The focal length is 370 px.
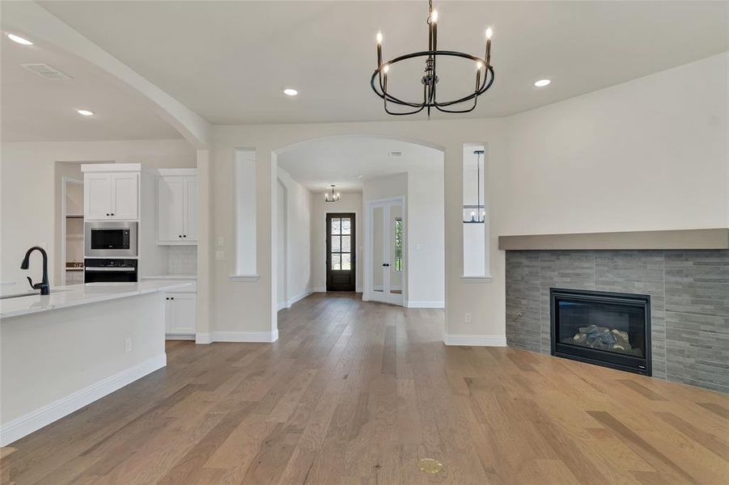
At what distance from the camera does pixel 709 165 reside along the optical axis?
10.7 ft

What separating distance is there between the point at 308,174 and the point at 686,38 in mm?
6399

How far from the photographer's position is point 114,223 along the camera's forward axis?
4.99m

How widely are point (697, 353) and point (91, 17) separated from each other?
558 centimetres

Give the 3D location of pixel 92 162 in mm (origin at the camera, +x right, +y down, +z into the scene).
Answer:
(-4222, -1250, 5742)

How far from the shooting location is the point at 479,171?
721cm

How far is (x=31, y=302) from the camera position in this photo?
2.40m

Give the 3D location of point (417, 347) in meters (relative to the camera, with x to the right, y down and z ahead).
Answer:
(0.66, 1.32, 4.62)

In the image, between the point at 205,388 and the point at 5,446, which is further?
the point at 205,388

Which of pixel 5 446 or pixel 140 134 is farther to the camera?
pixel 140 134

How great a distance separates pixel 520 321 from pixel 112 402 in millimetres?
4281

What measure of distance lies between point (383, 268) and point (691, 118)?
6208 mm

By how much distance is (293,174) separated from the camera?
317 inches

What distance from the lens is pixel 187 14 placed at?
2615 mm

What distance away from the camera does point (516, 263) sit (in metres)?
4.62

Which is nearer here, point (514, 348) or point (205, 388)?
point (205, 388)

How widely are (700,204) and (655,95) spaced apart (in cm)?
112

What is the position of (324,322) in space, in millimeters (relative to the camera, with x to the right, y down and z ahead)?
(-686, 1351, 6266)

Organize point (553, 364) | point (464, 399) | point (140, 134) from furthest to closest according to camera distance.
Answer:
point (140, 134), point (553, 364), point (464, 399)

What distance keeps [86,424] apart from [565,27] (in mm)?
4532

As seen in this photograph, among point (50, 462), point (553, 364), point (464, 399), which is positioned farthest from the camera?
point (553, 364)

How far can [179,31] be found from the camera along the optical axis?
2832 mm

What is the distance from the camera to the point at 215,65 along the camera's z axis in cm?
334
